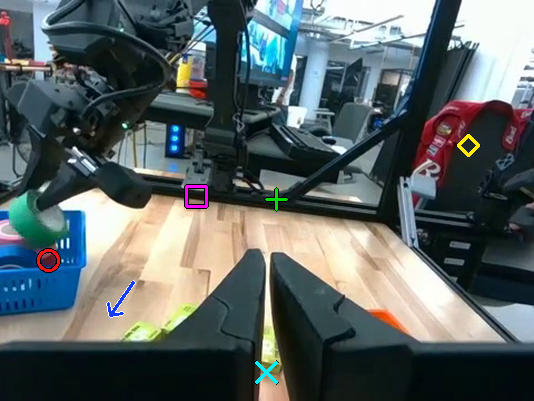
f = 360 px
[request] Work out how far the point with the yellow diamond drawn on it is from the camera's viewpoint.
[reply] 1083 millimetres, roughly.
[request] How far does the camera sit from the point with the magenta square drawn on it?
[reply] Roughly 841 millimetres.
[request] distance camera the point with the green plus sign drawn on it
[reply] About 885 millimetres from the camera.
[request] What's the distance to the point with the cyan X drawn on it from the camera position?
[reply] Roughly 356 millimetres.
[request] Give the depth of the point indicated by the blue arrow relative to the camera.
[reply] Somewhere near 389 millimetres.
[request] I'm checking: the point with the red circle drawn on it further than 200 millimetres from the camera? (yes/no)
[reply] yes
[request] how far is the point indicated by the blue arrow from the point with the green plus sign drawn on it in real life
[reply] Looks like 550 millimetres.
